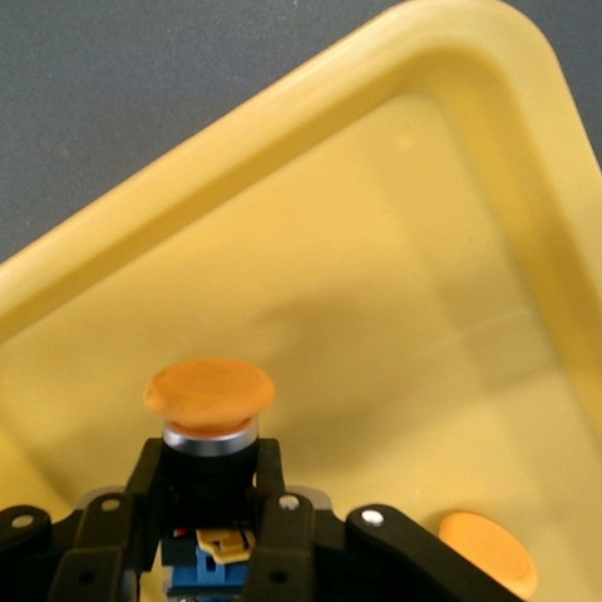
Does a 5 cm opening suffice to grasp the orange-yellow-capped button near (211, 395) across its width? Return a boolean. true
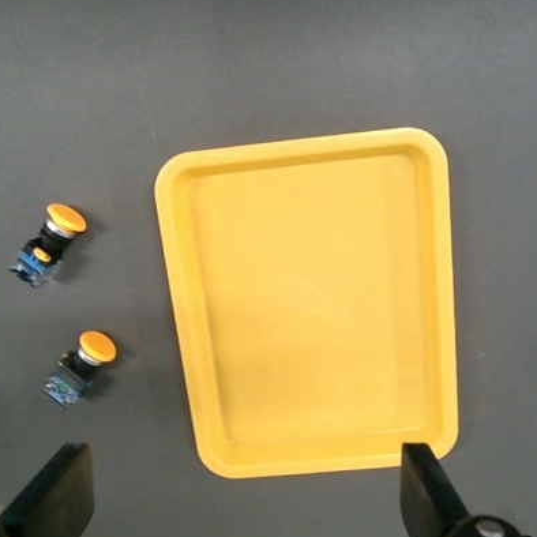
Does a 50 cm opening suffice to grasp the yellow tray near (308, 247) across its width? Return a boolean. true
